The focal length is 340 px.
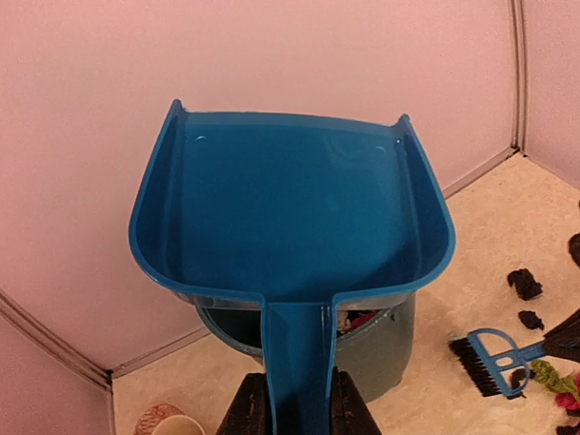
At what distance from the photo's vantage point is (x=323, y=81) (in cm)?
49.5

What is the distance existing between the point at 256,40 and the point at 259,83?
0.064 m

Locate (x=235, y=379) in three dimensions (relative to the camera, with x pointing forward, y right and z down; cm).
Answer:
(53.8, -9.5, 28.3)

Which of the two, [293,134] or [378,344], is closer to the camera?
[293,134]

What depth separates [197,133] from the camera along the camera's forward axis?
15.2cm

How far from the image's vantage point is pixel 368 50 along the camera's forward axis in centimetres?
49.2

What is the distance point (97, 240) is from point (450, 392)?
0.591 metres

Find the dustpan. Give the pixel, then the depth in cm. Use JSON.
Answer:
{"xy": [291, 210], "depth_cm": 13.5}

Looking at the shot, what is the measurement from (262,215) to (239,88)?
376 mm

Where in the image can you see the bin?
(353, 322)

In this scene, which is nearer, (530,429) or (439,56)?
(530,429)

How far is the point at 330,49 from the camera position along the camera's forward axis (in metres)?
0.471

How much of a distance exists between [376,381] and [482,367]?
18.8cm

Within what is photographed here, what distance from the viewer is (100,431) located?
1.713ft

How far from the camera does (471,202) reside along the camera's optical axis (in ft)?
2.155

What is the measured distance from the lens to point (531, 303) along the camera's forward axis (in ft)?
1.470

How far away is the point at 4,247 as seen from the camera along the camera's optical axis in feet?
1.372

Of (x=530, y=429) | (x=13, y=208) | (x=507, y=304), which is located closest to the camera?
(x=530, y=429)

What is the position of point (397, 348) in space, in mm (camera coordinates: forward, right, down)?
(336, 117, 143)
